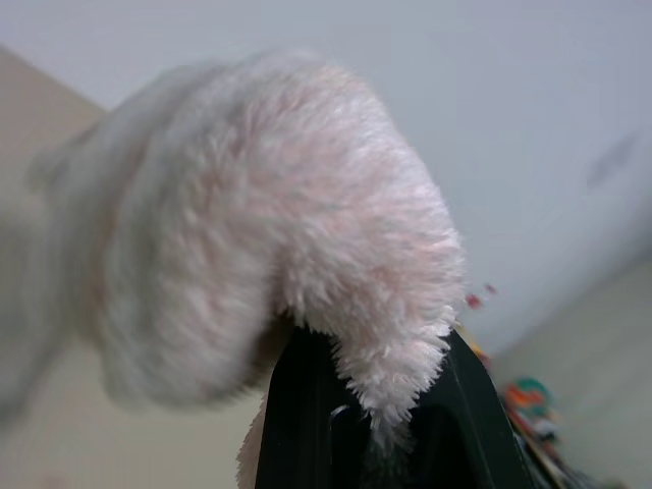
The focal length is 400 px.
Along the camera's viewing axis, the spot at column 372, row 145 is 6.4 cm out.
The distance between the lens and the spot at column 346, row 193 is 6.0 cm.
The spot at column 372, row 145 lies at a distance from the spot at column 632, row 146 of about 116.1 cm.
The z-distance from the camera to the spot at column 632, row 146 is 94.4 cm.
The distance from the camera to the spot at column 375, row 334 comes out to 6.0 cm.
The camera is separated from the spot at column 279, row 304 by 6.5 cm.
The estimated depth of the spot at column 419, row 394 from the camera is 6.0 cm.
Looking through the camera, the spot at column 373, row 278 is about 6.0 cm away.
